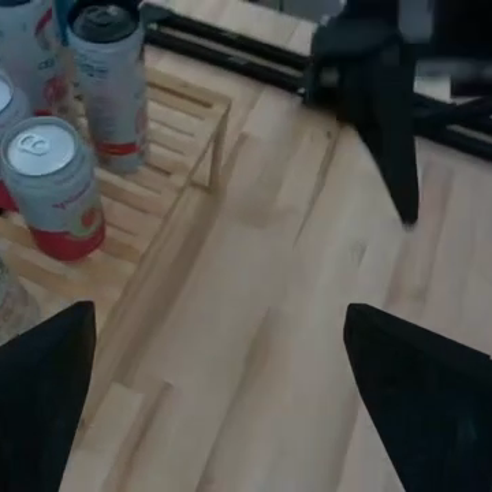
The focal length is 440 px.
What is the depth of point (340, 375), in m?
0.528
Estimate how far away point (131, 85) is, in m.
0.352
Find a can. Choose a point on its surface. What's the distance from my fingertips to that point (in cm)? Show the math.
Where the fingertips would meet: pixel (227, 327), depth ≈ 11.0 cm
Can: pixel (48, 156), depth ≈ 30.5 cm
Ahead = object depth − fingertip depth = 30.5 − 11.0 = 19.5 cm
Right of the fingertips ≈ -10.5 cm
Down from the fingertips ≈ -8.4 cm
Total distance = √(ahead² + right² + down²) = √(19.5² + (-10.5)² + (-8.4)²) = 23.7 cm
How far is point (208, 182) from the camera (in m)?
0.642
